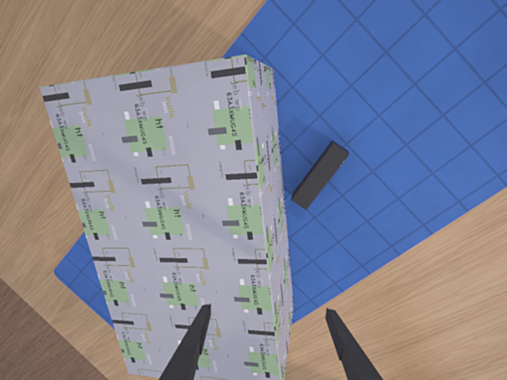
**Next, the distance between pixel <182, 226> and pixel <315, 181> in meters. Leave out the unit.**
0.11

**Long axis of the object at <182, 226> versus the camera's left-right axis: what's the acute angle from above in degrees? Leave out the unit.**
83

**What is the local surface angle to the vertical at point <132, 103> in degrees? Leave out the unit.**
90

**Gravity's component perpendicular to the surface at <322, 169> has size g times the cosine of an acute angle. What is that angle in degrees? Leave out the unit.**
0

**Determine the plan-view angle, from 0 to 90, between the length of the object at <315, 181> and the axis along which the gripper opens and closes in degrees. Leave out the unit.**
60

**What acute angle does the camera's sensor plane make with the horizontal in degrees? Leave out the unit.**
22

